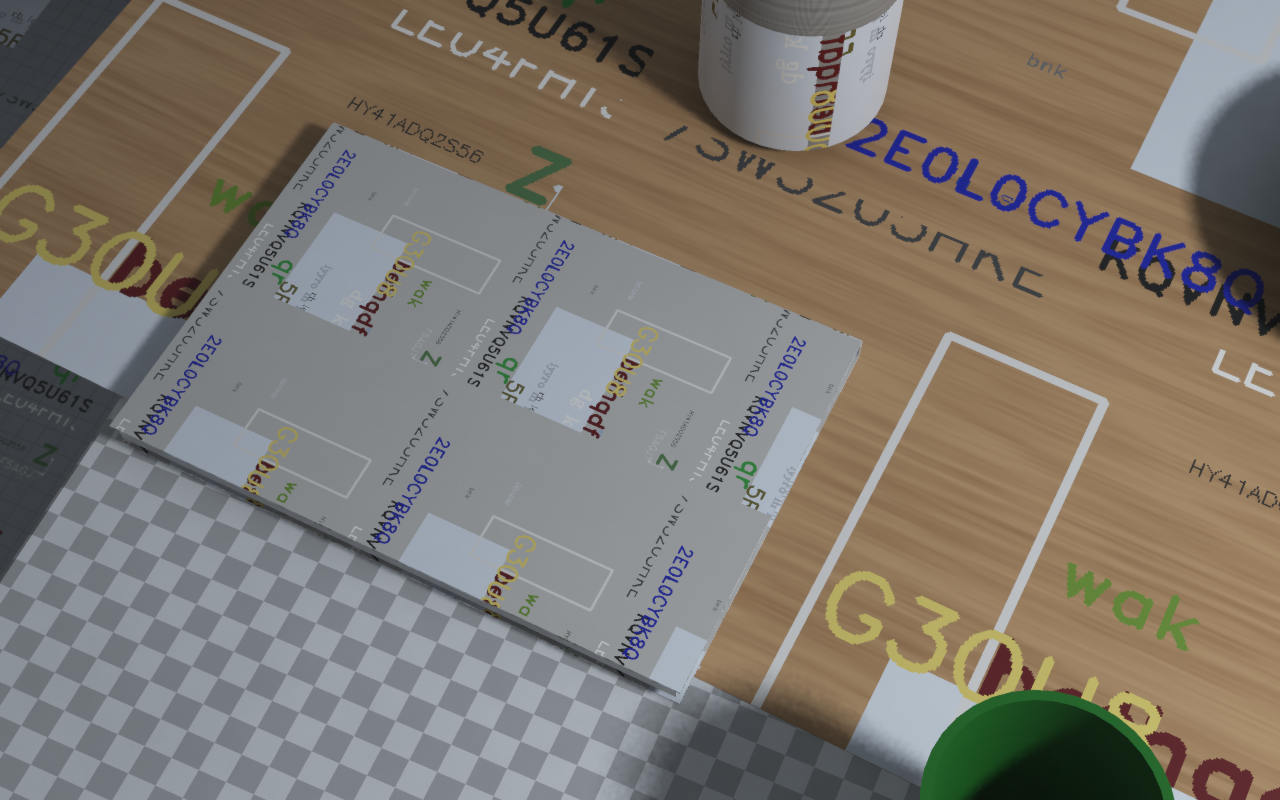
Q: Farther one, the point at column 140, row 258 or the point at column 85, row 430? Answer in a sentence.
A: As for the point at column 140, row 258 and the point at column 85, row 430, the farther away is the point at column 85, row 430.
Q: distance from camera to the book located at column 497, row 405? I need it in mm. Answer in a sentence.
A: In this image, the depth of the book located at column 497, row 405 is roughly 654 millimeters.
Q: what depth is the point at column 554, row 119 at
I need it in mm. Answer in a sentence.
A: The z-distance from the camera to the point at column 554, row 119 is 731 millimeters.
